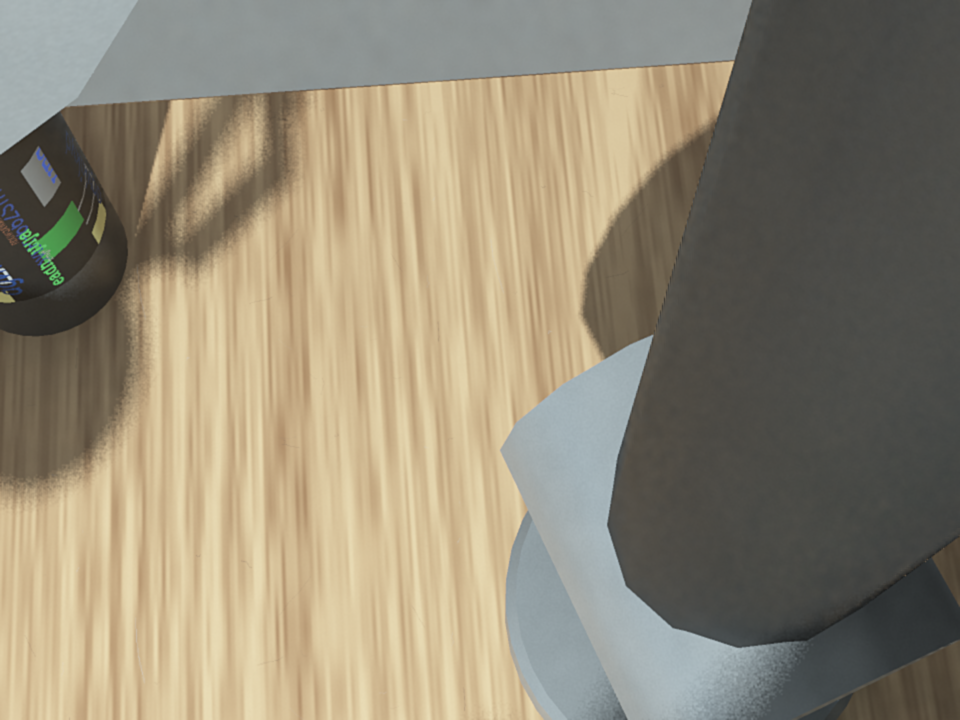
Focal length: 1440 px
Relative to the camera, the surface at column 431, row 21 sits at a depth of 56.3 inches.
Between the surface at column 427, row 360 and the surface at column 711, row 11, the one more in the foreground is the surface at column 427, row 360.
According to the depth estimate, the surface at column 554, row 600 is 22.0 inches from the camera.
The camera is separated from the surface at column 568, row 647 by 21.7 inches.
